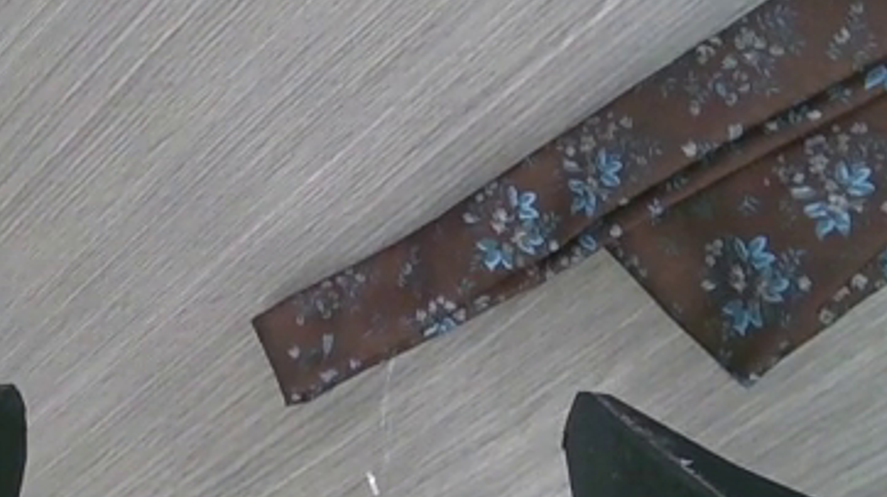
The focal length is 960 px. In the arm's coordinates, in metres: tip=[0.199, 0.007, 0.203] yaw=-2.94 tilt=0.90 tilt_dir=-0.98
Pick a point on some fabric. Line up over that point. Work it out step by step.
Fabric: pixel (790, 165)
Where the gripper would land: (548, 316)
Offset right in the image ≈ 0.072 m
Offset up in the image ≈ 0.049 m
Image right, in the arm's axes = (cos(yaw), sin(yaw)) = (cos(-2.94), sin(-2.94)) = (-0.980, -0.200)
Image up, in the arm's axes = (-sin(yaw), cos(yaw)) = (0.200, -0.980)
Move = offset right · image right + offset up · image up = 0.072 · (-0.980, -0.200) + 0.049 · (0.200, -0.980) = (-0.061, -0.062) m
Target = tip + move = (0.199, 0.007) + (-0.061, -0.062) = (0.138, -0.055) m
Length of the move = √((-0.061)² + (-0.062)²) = 0.087 m
Lined up to begin with (within 0.02 m)? 0.087 ≥ 0.02, so no
